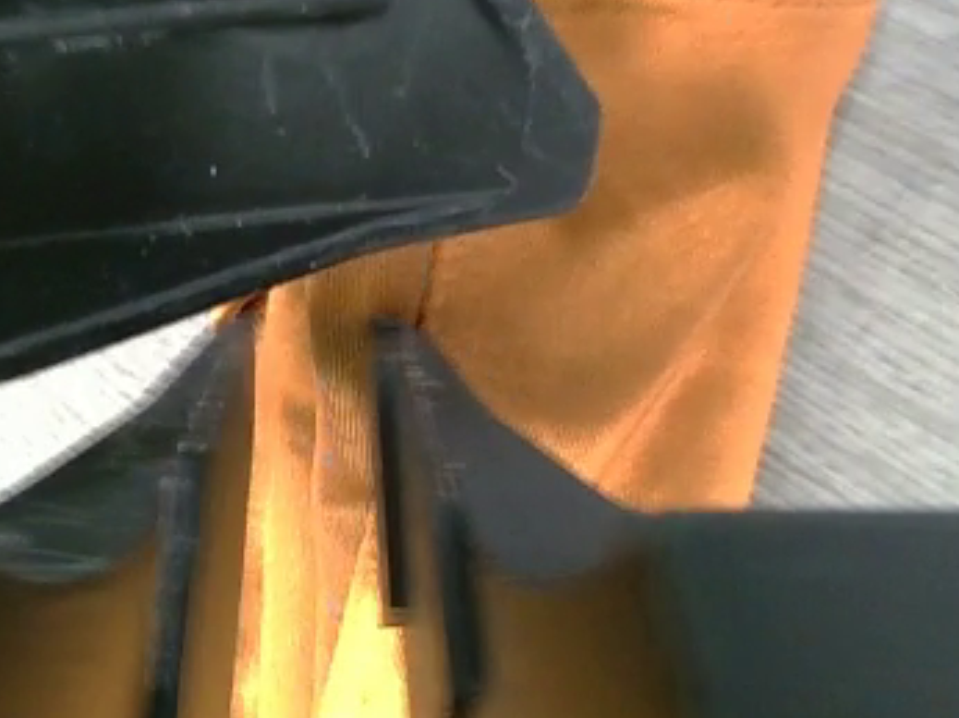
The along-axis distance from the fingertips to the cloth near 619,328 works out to 1.2 centimeters.
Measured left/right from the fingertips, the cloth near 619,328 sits 4.6 centimeters to the right.
